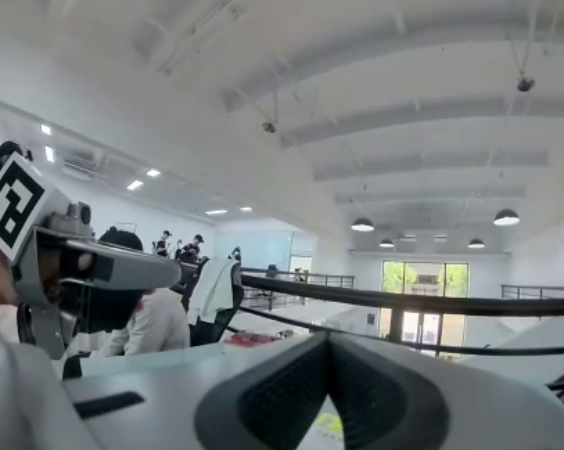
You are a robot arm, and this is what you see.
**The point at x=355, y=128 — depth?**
It's 343.9 centimeters away.

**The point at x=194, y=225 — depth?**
It's 684.5 centimeters away.

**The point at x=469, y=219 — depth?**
It's 463.6 centimeters away.

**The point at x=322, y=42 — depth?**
It's 207.8 centimeters away.

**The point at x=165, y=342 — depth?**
It's 81.6 centimeters away.

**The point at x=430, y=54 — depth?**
It's 177.4 centimeters away.

